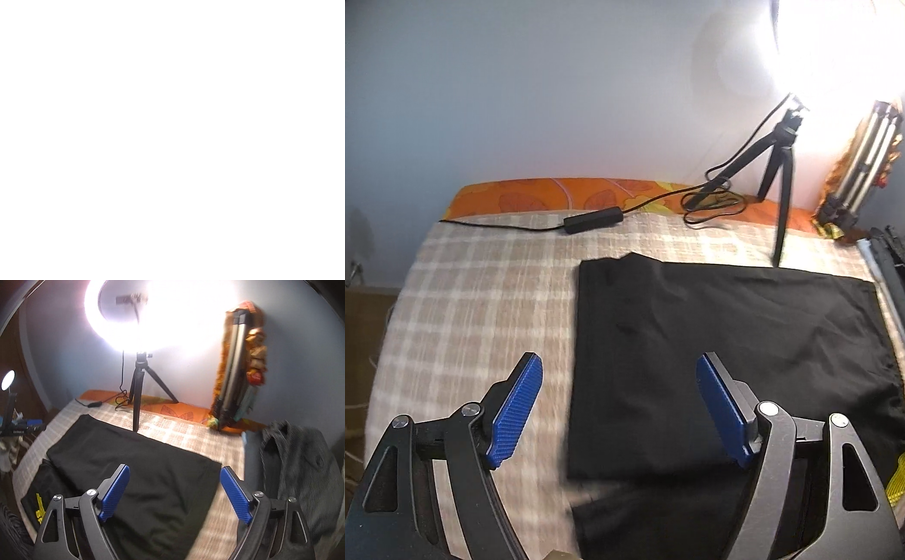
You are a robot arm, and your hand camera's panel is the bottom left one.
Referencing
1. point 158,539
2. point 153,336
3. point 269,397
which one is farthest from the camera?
point 269,397

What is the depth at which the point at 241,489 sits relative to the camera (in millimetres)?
75

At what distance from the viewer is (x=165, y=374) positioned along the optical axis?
0.376m

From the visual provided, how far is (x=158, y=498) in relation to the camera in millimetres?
211

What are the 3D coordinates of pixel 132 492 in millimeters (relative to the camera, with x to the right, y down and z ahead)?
(-75, 115, 214)

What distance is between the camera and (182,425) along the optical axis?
34.7 cm

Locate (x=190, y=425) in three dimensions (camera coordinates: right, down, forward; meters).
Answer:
(0.045, -0.011, 0.347)

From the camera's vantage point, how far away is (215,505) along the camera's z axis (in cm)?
20.6

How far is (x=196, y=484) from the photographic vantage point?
0.228m

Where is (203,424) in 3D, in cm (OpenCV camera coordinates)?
(8.0, -1.4, 35.5)

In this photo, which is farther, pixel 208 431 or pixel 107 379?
pixel 107 379

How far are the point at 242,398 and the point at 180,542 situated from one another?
1.041 ft

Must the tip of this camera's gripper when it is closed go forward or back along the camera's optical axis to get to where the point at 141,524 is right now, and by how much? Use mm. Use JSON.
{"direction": "forward", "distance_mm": 35}

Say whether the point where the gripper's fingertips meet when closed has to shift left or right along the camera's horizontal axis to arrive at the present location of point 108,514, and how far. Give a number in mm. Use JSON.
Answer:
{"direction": "left", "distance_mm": 40}

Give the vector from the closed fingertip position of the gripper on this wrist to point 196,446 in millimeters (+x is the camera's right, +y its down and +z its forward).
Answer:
(52, 3, 172)

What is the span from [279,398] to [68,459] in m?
0.614

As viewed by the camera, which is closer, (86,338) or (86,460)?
(86,460)

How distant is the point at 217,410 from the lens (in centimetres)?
33.2

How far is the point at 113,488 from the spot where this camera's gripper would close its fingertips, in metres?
0.068

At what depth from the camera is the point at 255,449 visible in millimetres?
218

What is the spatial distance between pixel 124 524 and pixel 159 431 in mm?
233

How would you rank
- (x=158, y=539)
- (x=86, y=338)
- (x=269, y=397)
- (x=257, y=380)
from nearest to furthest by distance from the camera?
(x=158, y=539) < (x=257, y=380) < (x=269, y=397) < (x=86, y=338)

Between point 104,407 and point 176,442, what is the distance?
0.296 metres

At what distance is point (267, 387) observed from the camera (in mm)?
291

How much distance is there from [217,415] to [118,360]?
37.9 centimetres

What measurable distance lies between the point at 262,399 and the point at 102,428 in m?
0.475

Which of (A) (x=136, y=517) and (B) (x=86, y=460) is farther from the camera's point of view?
(B) (x=86, y=460)
